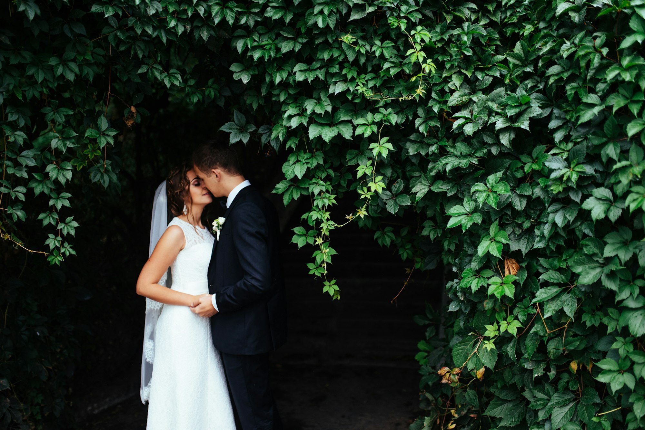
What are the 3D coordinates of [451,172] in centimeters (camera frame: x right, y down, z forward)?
(65, -21, 236)

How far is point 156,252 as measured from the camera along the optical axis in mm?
2797

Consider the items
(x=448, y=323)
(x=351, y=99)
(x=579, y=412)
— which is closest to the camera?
(x=579, y=412)

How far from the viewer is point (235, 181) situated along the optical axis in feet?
9.48

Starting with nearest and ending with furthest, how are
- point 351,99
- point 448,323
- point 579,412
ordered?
point 579,412, point 351,99, point 448,323

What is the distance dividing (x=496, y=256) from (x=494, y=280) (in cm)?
11

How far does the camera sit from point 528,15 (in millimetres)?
2209

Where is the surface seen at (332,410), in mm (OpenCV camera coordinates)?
(94, 1862, 4469)

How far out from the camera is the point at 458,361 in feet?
7.91

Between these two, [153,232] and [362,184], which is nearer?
[362,184]

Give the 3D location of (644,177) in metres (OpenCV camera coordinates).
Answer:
(1.23, -0.14, 1.79)

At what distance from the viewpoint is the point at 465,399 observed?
9.13ft

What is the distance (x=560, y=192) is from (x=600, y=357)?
73 cm

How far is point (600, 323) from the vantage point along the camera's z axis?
6.72 feet

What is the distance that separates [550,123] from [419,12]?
2.72 feet

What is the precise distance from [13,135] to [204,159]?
0.98m

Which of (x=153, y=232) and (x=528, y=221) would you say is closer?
(x=528, y=221)

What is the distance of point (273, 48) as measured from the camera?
2361mm

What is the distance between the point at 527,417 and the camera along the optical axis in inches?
89.0

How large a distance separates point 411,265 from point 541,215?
13.4 feet

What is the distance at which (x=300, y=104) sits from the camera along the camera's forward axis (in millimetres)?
2475

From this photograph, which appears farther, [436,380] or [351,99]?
[436,380]

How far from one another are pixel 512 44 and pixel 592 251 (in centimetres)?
107
